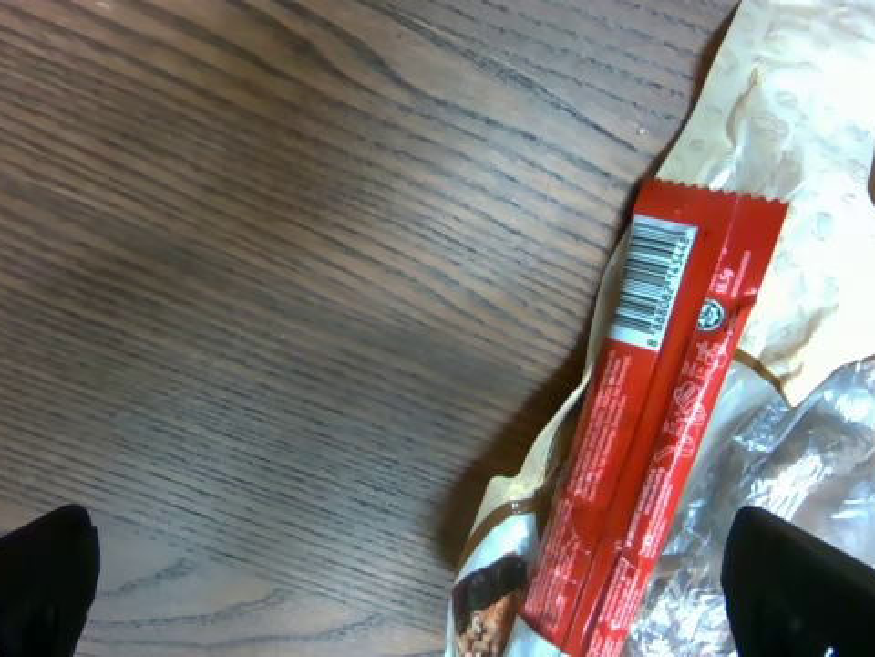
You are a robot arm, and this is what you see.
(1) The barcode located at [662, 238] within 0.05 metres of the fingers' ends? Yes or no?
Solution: No
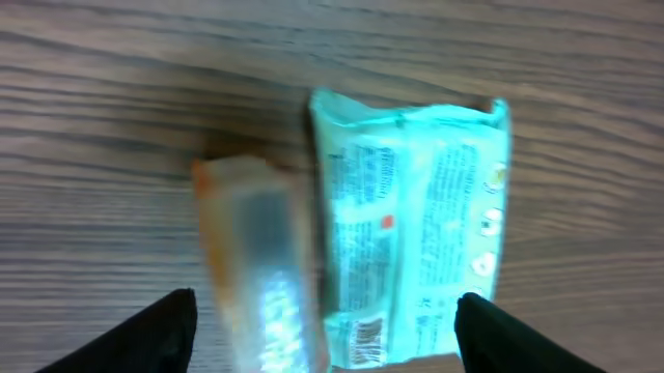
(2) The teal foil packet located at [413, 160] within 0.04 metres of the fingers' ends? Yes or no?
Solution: No
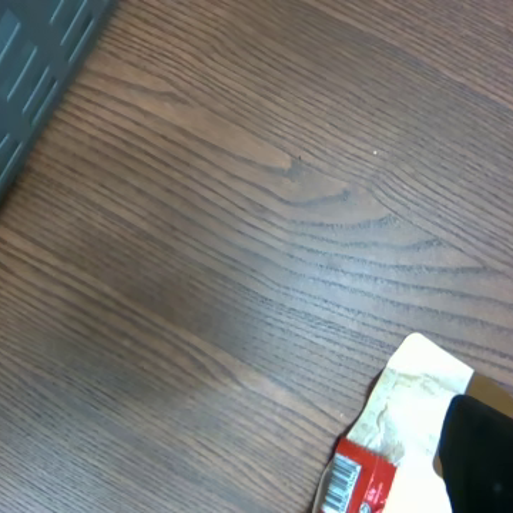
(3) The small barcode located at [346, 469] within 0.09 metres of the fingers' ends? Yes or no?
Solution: No
